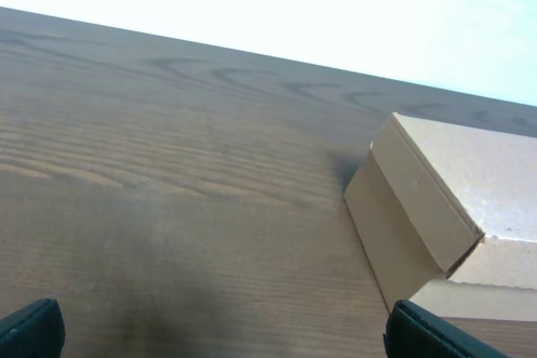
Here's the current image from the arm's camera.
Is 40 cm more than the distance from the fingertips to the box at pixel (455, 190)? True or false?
True
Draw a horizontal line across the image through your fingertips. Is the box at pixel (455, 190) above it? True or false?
True
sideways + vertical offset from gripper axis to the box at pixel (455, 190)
15.0 cm right / 2.3 cm down
